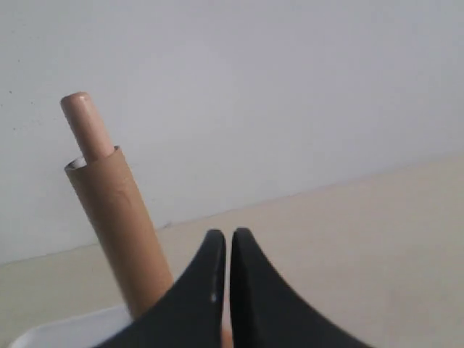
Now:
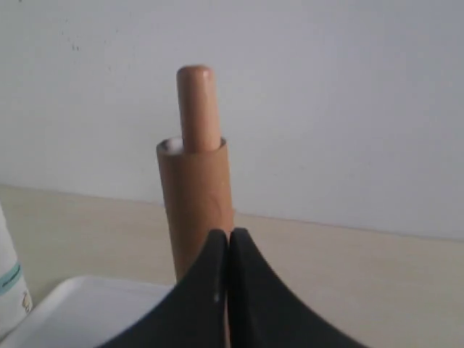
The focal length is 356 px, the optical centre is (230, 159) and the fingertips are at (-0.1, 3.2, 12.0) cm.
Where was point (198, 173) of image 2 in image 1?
[103, 175]
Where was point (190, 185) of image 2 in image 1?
[99, 186]
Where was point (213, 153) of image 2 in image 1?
[110, 157]
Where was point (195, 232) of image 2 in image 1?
[115, 226]
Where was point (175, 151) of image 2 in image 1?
[79, 166]
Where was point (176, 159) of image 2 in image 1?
[81, 170]
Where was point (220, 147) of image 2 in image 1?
[114, 152]
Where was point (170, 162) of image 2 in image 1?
[77, 174]
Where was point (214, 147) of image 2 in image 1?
[109, 152]
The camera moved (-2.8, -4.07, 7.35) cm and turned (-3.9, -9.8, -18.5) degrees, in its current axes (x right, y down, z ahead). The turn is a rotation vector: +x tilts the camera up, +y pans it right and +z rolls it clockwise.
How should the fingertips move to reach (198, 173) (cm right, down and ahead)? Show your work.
In image 1: (103, 175)
Lens distortion: small
With the camera's turn undone = (103, 175) rotated by (3.9, 9.8, 18.5) degrees = (172, 121)
Shift in y = 121 − 173 = -52 px
Pixels from centre = 121 − 159 = -38 px
Depth = (focal length × move down − pixels from centre × move ahead) / shift = (356 × (-4.07) − (-38) × 7.35) / (-52) = (-1448.92 − (-279.3)) / (-52) = -1169.62 / (-52) = 22.5 cm
Right of the camera = (x − centre x) × depth / focal length = (198 − 230) × 22.5 / 356 = -2.0 cm
Down from the camera = (y − centre y) × depth / focal length = (173 − 159) × 22.5 / 356 = 0.9 cm
Offset = (right, down, depth) − fingertips = (-2.0, 0.9, 22.5) − (-0.1, 3.2, 12.0) = (-1.9, -2.3, 10.5) cm
Would closing now pinch that exact spot? no
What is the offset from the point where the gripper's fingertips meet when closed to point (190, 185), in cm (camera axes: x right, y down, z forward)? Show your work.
In image 1: (99, 186)
Lens distortion: small
With the camera's turn undone = (99, 186) rotated by (3.9, 9.8, 18.5) degrees = (166, 130)
Shift in y = 130 − 185 = -55 px
Pixels from centre = 130 − 159 = -29 px
Depth = (focal length × move down − pixels from centre × move ahead) / shift = (356 × (-4.07) − (-29) × 7.35) / (-55) = (-1448.92 − (-213.15)) / (-55) = -1235.77 / (-55) = 22.5 cm
Right of the camera = (x − centre x) × depth / focal length = (190 − 230) × 22.5 / 356 = -2.5 cm
Down from the camera = (y − centre y) × depth / focal length = (185 − 159) × 22.5 / 356 = 1.6 cm
Offset = (right, down, depth) − fingertips = (-2.5, 1.6, 22.5) − (-0.1, 3.2, 12.0) = (-2.4, -1.6, 10.5) cm
Would closing now pinch that exact spot? no
